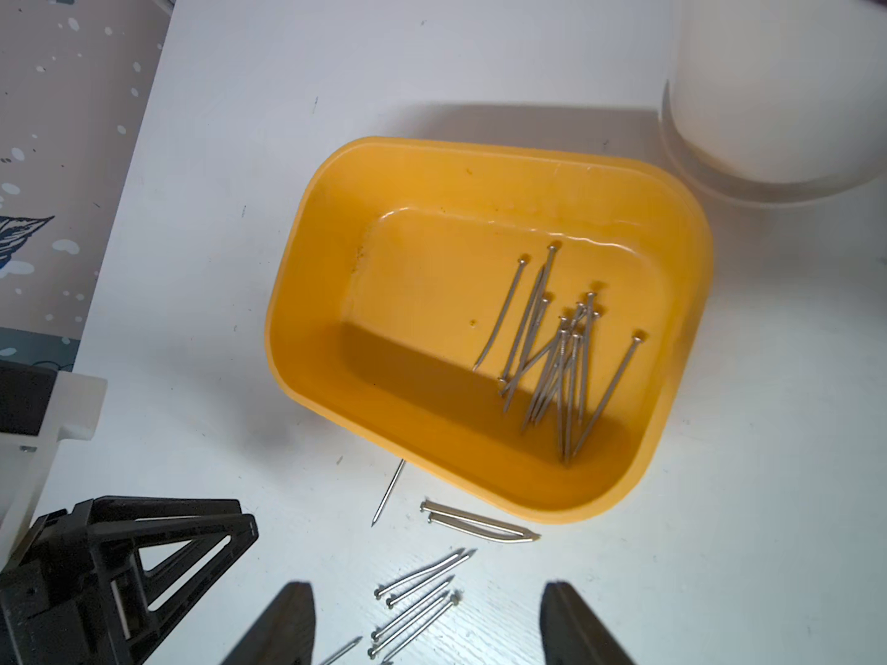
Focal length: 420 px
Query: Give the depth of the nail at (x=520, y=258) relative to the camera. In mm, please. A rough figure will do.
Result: Approx. 273 millimetres
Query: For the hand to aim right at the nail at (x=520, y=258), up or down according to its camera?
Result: Up
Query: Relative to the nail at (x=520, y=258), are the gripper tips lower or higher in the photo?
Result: Lower
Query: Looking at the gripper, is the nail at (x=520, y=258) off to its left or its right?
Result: Right
